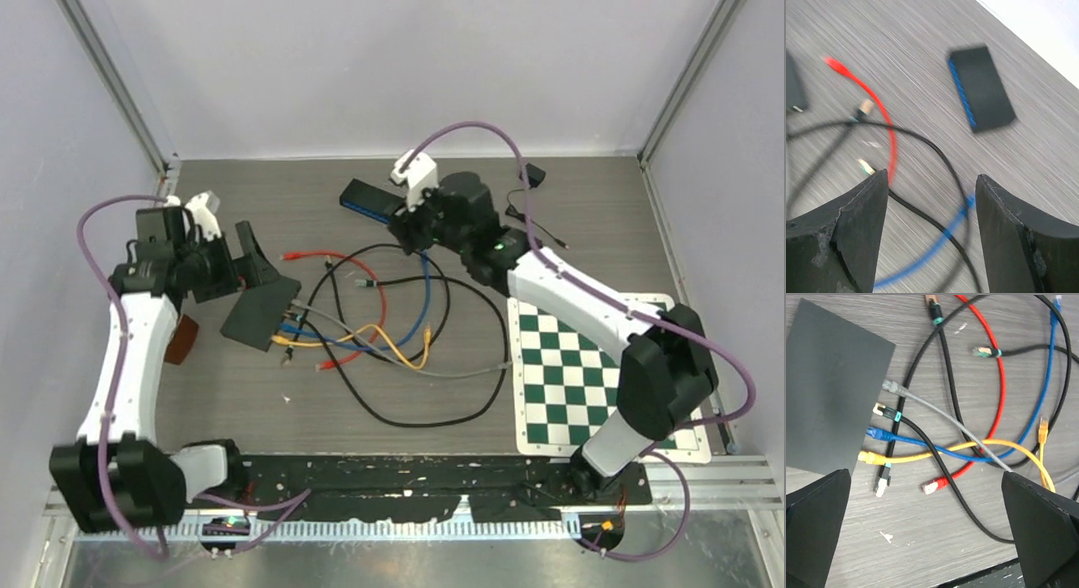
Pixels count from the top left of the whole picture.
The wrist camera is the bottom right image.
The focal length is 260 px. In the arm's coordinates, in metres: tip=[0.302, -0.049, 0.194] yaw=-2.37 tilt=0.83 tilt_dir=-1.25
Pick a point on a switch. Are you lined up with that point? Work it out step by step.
Switch: at (823, 386)
Going straight down, the gripper lands at: (864, 439)
Error right in the image ≈ -0.039 m
Error up in the image ≈ 0.056 m
Image right, in the arm's axes = (cos(yaw), sin(yaw)) = (cos(-2.37), sin(-2.37)) = (-0.717, -0.697)
Image up, in the arm's axes = (-sin(yaw), cos(yaw)) = (0.697, -0.717)
Move = error right × image right + error up × image up = -0.039 × (-0.717, -0.697) + 0.056 × (0.697, -0.717) = (0.067, -0.013) m
Goal = tip + move = (0.302, -0.049) + (0.067, -0.013) = (0.369, -0.062) m
Length of the move = √(0.067² + (-0.013)²) = 0.068 m
Lined up (within 0.02 m)? 0.068 ≥ 0.02, so no
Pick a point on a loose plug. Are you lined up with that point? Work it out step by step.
Loose plug: at (881, 487)
Going straight down, the gripper lands at: (864, 439)
Error right in the image ≈ 0.022 m
Error up in the image ≈ -0.062 m
Image right, in the arm's axes = (cos(yaw), sin(yaw)) = (cos(-2.37), sin(-2.37)) = (-0.717, -0.697)
Image up, in the arm's axes = (-sin(yaw), cos(yaw)) = (0.697, -0.717)
Move = error right × image right + error up × image up = 0.022 × (-0.717, -0.697) + (-0.062) × (0.697, -0.717) = (-0.059, 0.029) m
Goal = tip + move = (0.302, -0.049) + (-0.059, 0.029) = (0.243, -0.020) m
Length of the move = √((-0.059)² + 0.029²) = 0.066 m
Lined up (within 0.02 m)? 0.066 ≥ 0.02, so no
